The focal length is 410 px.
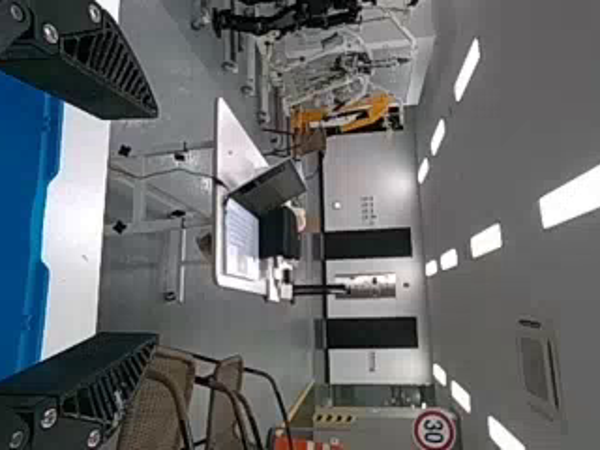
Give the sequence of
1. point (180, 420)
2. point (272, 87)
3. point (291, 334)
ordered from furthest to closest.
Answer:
point (291, 334), point (272, 87), point (180, 420)

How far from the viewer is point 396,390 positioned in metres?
9.079

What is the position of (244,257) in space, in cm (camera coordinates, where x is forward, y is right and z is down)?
(140.2, -18.9, 11.3)

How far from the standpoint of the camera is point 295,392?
6326mm

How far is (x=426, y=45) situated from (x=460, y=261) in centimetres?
361.4

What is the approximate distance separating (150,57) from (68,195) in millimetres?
2151

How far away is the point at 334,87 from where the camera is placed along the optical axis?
487.0cm

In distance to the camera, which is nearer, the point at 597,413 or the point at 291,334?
the point at 597,413

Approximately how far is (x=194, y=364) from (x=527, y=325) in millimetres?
3538

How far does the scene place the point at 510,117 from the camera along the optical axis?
416.2 cm

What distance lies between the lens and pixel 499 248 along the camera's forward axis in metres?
4.695

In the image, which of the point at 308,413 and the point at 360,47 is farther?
the point at 308,413

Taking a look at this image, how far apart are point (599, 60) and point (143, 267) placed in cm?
313.2

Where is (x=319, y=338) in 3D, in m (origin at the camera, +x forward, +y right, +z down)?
(9.090, 0.444, 2.533)

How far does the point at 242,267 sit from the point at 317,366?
27.367 ft

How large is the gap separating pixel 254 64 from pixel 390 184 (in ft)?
16.301

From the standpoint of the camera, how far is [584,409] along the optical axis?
303.8 cm

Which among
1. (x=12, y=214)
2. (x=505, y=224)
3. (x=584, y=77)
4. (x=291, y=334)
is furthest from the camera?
(x=291, y=334)

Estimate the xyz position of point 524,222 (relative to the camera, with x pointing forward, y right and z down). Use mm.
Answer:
(3985, 2219, -27)

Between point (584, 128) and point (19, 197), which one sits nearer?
point (19, 197)

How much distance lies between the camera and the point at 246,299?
4021 mm

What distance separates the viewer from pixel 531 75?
3.631 metres

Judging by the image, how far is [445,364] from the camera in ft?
25.933
